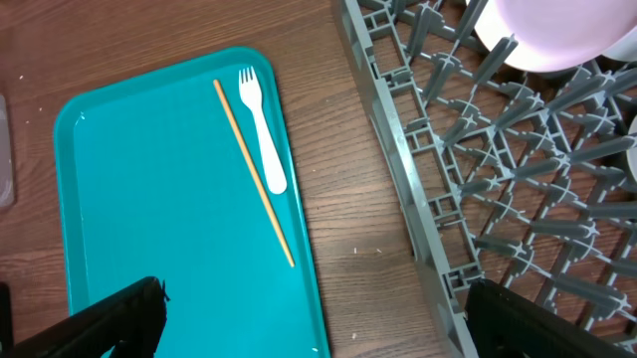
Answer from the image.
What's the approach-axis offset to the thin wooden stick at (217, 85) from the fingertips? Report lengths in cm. Roughly 33.4 centimetres.
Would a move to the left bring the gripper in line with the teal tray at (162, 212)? Yes.
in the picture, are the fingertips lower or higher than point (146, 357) Higher.
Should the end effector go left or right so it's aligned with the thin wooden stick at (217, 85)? Left.
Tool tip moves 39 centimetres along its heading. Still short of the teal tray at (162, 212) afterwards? No.
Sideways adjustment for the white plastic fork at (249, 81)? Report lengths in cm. 8.1 centimetres left.
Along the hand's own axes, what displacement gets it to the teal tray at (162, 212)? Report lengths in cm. 18.8 centimetres left, 13.0 centimetres down and 26.6 centimetres forward.
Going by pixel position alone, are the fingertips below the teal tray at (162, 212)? Yes.
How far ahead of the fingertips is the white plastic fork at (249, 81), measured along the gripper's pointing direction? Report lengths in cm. Roughly 32.4 centimetres.
